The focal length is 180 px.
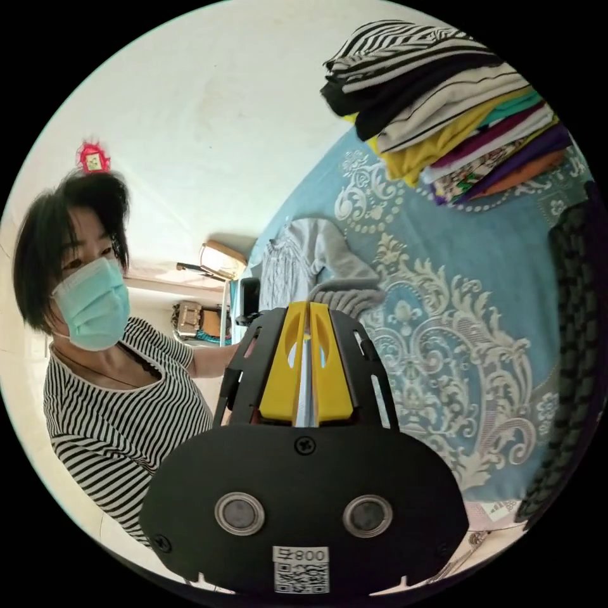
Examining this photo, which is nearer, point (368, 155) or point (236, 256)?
point (368, 155)

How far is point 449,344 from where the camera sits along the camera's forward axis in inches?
7.17

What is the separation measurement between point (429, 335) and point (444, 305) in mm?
46

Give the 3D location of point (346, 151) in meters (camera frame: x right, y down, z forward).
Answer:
(0.129, -0.456, 0.388)

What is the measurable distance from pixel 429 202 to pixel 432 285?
137 mm

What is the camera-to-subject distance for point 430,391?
0.192m

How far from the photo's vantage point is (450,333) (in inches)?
7.22

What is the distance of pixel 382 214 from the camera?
0.295m

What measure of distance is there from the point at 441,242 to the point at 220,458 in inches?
12.20

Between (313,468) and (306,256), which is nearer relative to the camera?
(313,468)

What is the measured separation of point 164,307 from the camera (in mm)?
2506

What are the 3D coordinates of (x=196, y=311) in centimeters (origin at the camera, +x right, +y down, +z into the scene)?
(-147.7, 4.3, 223.5)

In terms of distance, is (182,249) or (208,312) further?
(208,312)

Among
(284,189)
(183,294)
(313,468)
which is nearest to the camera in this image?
(313,468)

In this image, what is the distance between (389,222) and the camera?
11.07 inches

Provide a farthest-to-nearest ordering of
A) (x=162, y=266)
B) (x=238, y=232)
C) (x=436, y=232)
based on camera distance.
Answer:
(x=162, y=266), (x=238, y=232), (x=436, y=232)

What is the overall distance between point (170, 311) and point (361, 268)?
3423mm

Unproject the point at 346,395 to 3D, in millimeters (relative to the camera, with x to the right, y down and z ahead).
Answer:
(17, 35, 65)

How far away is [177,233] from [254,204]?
0.571m

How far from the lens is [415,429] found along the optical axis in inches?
7.64

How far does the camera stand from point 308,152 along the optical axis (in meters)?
0.480

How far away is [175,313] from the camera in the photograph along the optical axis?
215.9 centimetres

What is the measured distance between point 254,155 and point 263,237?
0.439m
